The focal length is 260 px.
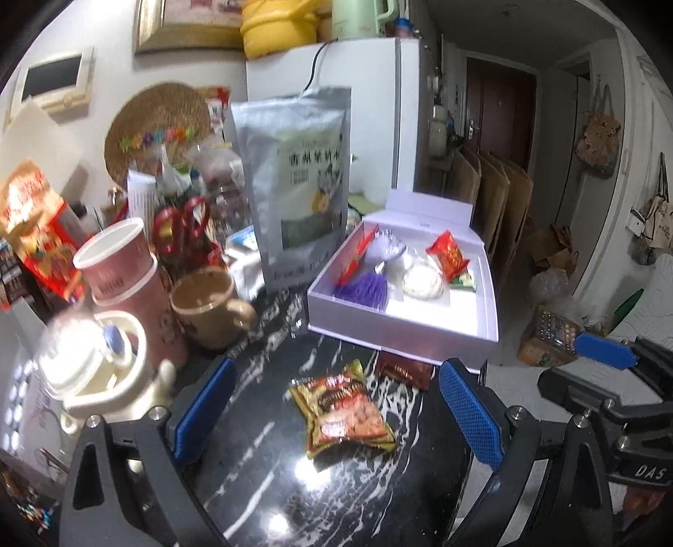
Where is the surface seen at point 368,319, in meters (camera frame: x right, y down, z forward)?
(0.036, 0.038, 0.277)

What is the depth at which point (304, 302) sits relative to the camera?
367 millimetres

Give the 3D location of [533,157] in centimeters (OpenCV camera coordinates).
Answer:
(241.2, -154.2, 215.2)

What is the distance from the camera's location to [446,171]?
1.099 m

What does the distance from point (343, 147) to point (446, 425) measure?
0.387 metres

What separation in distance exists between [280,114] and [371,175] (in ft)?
1.322

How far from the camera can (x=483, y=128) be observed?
7.807ft

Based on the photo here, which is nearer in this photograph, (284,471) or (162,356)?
(284,471)

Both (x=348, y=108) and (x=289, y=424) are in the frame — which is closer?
(x=289, y=424)

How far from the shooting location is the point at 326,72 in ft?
1.601

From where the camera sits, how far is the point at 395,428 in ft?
0.720

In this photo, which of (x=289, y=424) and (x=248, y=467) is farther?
(x=289, y=424)

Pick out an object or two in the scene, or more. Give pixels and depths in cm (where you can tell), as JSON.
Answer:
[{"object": "brown mug", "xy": [210, 307], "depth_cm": 25.2}, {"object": "red packet", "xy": [448, 255], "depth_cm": 36.2}, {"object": "small brown packet", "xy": [404, 370], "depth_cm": 25.9}, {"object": "black marble table", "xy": [261, 476], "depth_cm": 18.0}, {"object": "white lidded pot", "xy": [97, 370]}, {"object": "tall silver pouch", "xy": [299, 181], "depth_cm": 31.6}]

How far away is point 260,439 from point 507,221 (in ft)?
2.944

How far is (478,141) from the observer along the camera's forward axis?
99.27 inches

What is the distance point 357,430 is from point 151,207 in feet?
1.218

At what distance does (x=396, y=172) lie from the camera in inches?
23.10

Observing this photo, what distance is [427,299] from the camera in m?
0.361
